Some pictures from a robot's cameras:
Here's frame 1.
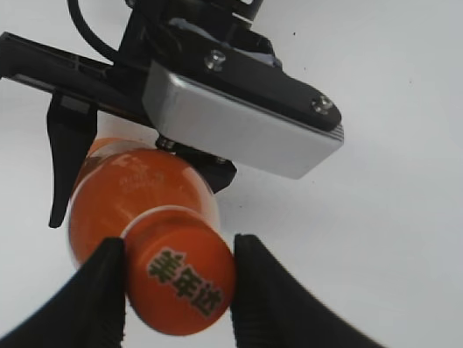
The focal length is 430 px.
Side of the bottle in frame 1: left.
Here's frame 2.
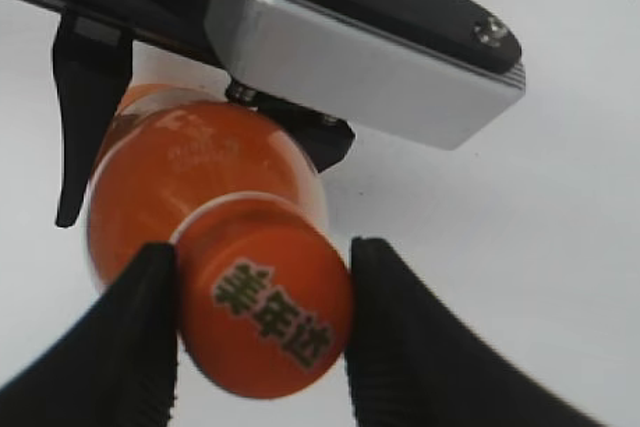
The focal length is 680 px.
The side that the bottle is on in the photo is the left.
